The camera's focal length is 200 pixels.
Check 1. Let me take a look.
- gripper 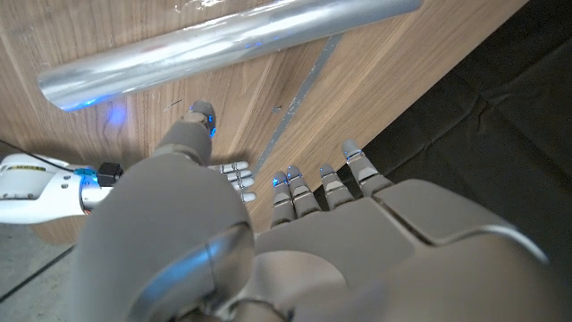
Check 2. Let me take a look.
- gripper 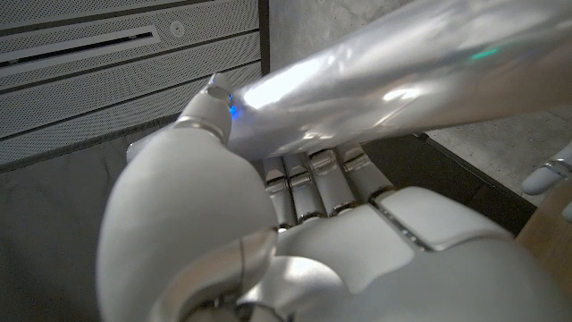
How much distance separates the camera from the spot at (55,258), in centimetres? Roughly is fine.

44

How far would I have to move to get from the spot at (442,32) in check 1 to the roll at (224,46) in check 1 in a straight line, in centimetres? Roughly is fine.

35

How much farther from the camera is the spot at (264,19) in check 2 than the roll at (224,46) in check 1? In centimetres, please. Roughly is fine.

110

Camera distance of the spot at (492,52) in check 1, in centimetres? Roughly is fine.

37

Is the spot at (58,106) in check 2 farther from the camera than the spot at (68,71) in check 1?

yes

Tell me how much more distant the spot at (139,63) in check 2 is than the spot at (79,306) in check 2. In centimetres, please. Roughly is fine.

78

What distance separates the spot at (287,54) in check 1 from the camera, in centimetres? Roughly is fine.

29

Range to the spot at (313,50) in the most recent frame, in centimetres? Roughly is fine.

110

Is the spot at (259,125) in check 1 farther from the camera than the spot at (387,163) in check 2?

no

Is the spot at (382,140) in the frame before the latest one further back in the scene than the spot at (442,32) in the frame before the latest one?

yes

